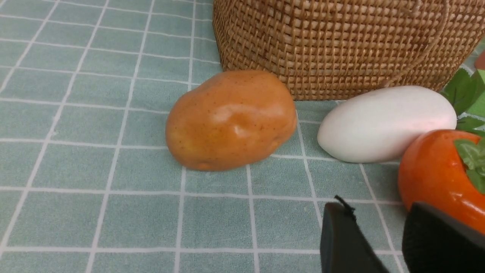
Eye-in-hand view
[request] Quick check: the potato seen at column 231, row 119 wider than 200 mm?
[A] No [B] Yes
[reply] A
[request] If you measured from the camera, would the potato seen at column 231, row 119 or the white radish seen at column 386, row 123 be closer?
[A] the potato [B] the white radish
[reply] A
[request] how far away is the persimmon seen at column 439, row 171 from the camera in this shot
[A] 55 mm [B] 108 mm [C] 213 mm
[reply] C
